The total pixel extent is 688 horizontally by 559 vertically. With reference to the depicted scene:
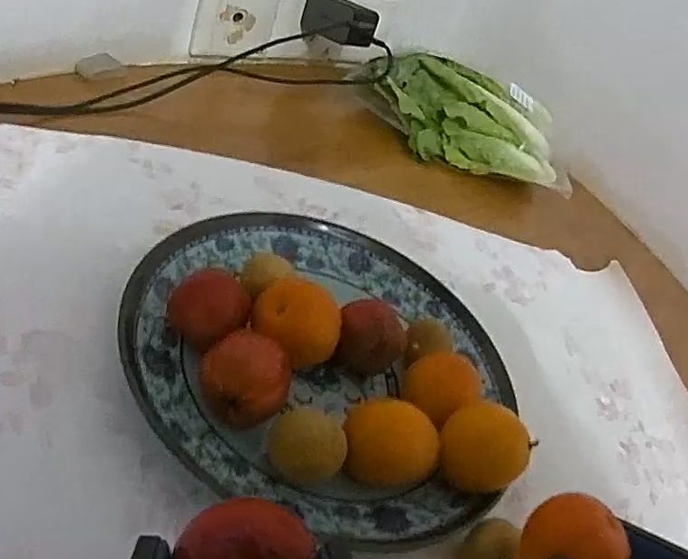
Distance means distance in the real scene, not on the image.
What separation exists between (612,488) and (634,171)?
51.3cm

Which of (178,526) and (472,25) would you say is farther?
(472,25)

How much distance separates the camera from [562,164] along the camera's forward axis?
0.710 metres

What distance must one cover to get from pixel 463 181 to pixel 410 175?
66mm

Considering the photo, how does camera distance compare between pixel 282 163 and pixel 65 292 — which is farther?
pixel 282 163

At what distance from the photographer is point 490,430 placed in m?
0.192

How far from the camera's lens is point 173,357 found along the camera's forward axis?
7.93 inches

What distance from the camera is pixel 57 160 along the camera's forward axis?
0.965 ft

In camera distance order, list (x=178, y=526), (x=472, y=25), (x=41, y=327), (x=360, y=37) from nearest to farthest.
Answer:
(x=178, y=526), (x=41, y=327), (x=360, y=37), (x=472, y=25)

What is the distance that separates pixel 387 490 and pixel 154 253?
13.4 cm

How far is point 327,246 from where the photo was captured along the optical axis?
0.289 m

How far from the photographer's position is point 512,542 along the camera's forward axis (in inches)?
7.28

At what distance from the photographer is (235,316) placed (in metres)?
0.203

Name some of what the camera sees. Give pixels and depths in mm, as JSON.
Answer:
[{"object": "blue patterned plate", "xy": [142, 347], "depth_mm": 192}, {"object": "small brownish fruit", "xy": [490, 545], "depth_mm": 182}]

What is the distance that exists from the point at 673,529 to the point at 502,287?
18.7 cm

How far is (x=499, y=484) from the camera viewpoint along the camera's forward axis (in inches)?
7.54

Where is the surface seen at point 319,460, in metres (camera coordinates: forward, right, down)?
(0.173, -0.007, 0.058)

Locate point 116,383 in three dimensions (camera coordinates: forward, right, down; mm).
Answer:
(190, -83, 37)
